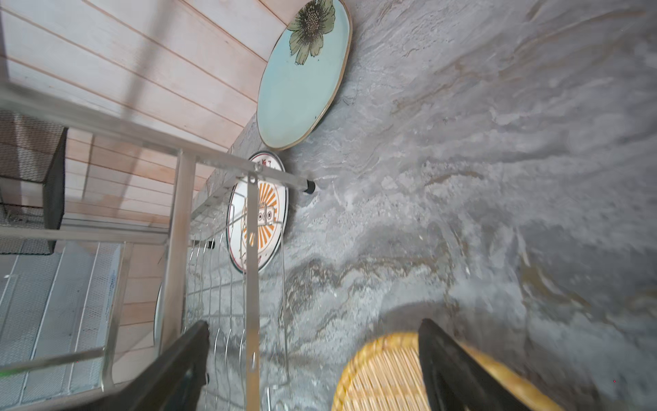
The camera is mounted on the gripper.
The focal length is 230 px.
Need the vertical delta between the gripper's pointing axis and the woven yellow plate near (384,377) in gripper coordinates. Answer in a sentence. In tool coordinates, the vertical delta from the gripper's pointing axis to the woven yellow plate near (384,377) is 3.9 inches down.
Vertically, in the tool's frame, how far is it from the tool tip's line to the pale green plate near (298,81)? Answer in a sentence. Aligning the fingers with the pale green plate near (298,81), as seen in the wrist camera, takes a vertical move of 3.3 inches up.
Relative to the gripper's current aim, how far over and up or down is the steel dish rack near (178,213)? Answer in a sentence. You point straight at the steel dish rack near (178,213) after moving 3.9 inches to the left and 0.0 inches up.
lateral offset of the woven yellow plate near (384,377) from the gripper fingers? Answer in a sentence. Taken left-right from the claw, the woven yellow plate near (384,377) is located 2.2 inches to the right.
How far forward of the tool tip is the woven yellow plate near (384,377), along the tool axis? Answer in a sentence. The remaining forward travel before the fingers are even with the woven yellow plate near (384,377) is 1.4 inches.
Along the approach axis only, how far from the fingertips to the steel dish rack near (178,213)? Answer in a sentence. Counting only the direction the gripper points, the steel dish rack near (178,213) is ahead of the jaw tips by 3.6 inches.
